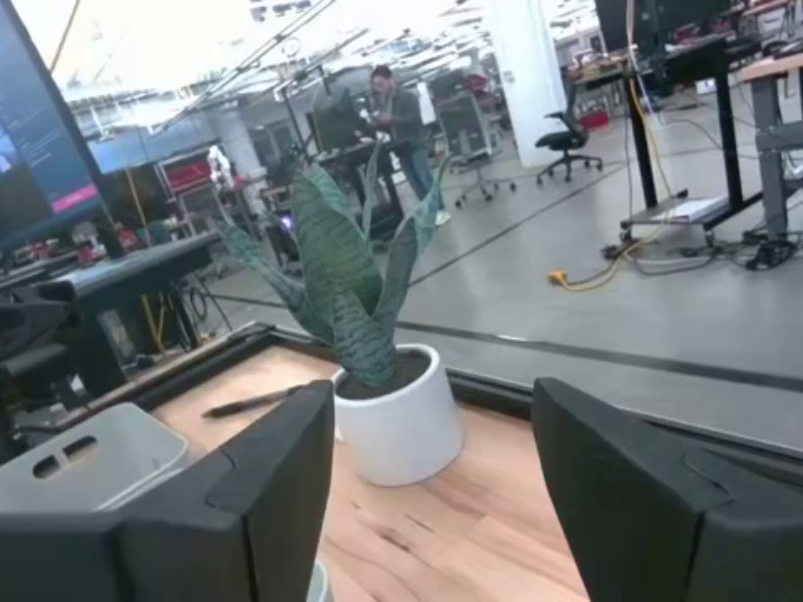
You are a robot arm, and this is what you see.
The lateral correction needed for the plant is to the left.
